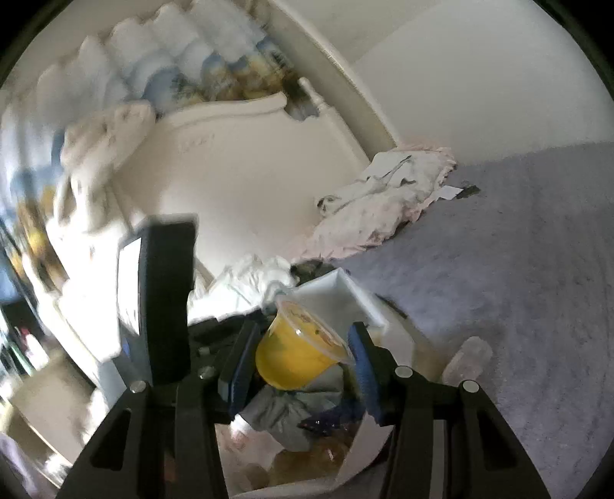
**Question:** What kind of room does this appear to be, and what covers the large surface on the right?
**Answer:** It looks like a bedroom, and the large surface on the right is covered in grey fabric.

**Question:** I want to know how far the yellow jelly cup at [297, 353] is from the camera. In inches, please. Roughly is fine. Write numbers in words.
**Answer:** five inches

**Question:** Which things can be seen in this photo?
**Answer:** There is a yellow cup with a clear lid, a white box with items in it, a black gripper, a bed with a cream headboard, some crumpled cloth, a clear plastic item and a patterned curtain.

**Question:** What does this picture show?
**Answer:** A black gripper holds a small yellow cup over an open white box of assorted items on a bed.

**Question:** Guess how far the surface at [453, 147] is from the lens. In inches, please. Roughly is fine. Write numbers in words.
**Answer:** twenty-nine inches

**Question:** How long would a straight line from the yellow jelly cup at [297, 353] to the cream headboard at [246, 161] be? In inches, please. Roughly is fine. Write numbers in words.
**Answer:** thirty-one inches

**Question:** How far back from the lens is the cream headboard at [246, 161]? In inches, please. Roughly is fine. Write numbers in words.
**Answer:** thirty inches

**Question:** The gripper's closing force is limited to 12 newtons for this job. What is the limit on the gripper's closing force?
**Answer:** The closing force is limited to 12 newtons.

